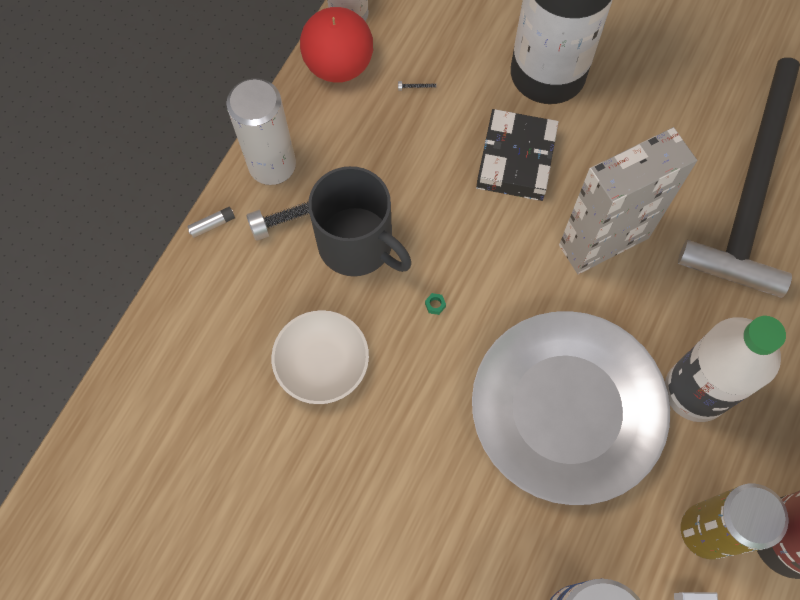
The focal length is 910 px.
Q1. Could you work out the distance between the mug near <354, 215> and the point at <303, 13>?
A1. around 1.032 m

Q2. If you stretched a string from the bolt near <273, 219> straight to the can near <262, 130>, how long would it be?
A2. around 0.111 m

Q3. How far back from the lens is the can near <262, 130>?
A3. around 0.887 m

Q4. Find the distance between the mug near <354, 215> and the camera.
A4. around 0.982 m

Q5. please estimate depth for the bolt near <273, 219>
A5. around 0.963 m

